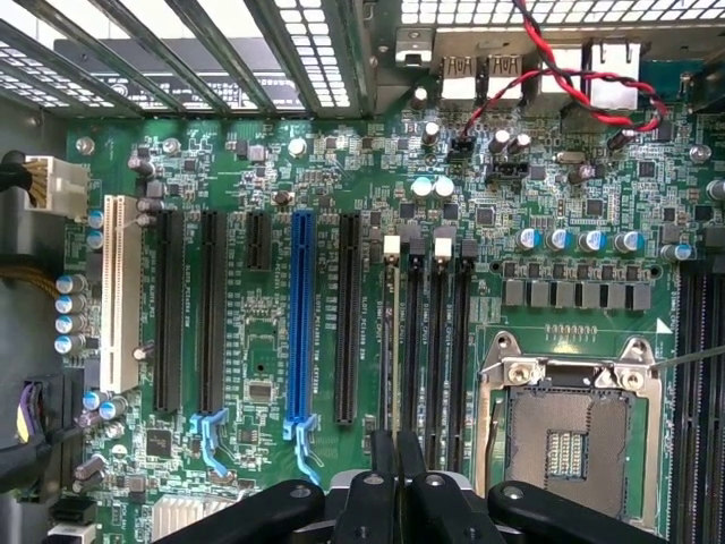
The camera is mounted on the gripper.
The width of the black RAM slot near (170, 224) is 1 cm.
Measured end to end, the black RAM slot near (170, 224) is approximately 9 cm.
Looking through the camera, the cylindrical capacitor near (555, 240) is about 18 cm away.
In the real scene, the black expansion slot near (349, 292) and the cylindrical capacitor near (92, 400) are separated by 13 cm, point to point.
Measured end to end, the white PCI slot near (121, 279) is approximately 8 cm.
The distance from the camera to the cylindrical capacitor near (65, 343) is 20 cm.
